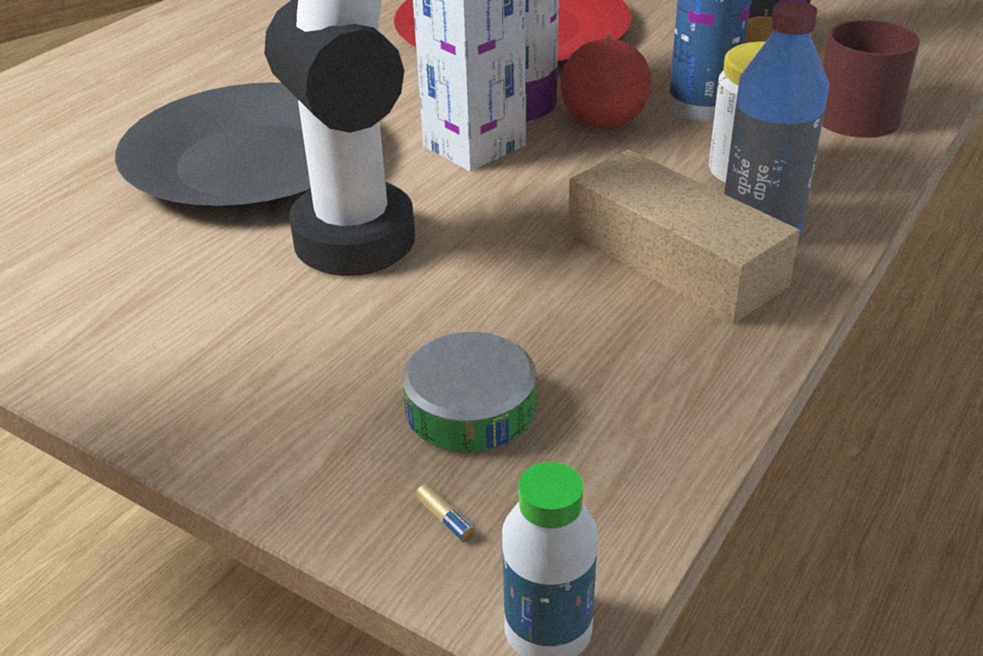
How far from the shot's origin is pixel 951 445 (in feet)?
4.914

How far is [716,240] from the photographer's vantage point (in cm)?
75.0

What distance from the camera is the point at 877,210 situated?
87.2 centimetres

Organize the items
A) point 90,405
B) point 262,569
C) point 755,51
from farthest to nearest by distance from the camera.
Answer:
point 755,51
point 90,405
point 262,569

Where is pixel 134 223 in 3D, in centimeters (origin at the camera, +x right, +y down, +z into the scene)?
(-29.6, -8.7, 88.1)

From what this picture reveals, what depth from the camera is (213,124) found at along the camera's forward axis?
3.282 ft

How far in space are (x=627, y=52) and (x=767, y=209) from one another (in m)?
0.228

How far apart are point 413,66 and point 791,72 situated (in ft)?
1.557

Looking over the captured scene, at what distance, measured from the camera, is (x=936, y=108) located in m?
1.011

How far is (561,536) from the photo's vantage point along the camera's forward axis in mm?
492

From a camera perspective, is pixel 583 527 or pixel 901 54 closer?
pixel 583 527

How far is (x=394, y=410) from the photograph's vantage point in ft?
2.275

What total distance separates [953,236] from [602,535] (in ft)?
5.064

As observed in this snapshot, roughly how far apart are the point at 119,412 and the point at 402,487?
8.03 inches

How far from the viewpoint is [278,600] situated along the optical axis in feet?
4.309

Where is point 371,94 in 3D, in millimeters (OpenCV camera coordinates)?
(-83, -162, 738)

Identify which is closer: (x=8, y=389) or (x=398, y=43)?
(x=8, y=389)
